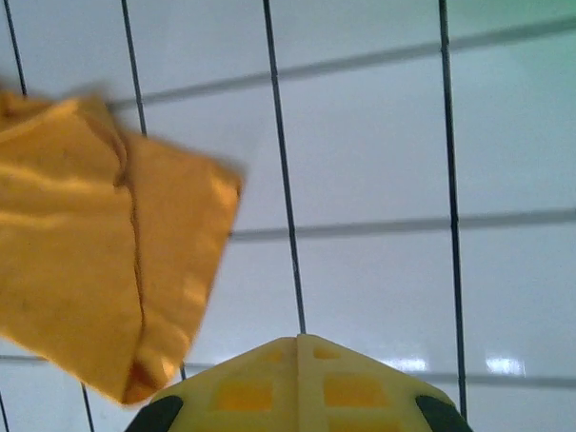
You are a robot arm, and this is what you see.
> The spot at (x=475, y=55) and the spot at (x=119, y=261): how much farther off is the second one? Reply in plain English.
Roughly 8 cm.
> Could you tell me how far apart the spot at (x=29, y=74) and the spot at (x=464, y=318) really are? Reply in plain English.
My estimate is 35 cm.
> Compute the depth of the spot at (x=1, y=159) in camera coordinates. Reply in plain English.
Its depth is about 30 cm.
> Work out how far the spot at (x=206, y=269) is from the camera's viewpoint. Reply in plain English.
Roughly 27 cm.
